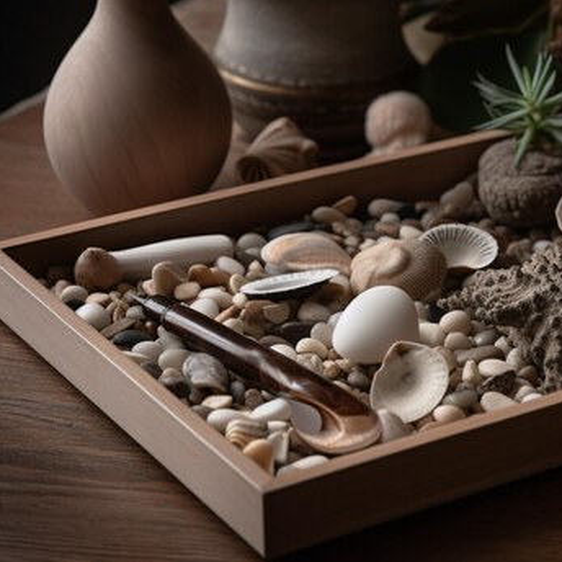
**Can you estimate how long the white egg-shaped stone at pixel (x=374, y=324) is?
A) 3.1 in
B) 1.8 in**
B

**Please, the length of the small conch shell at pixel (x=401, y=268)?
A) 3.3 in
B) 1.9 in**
B

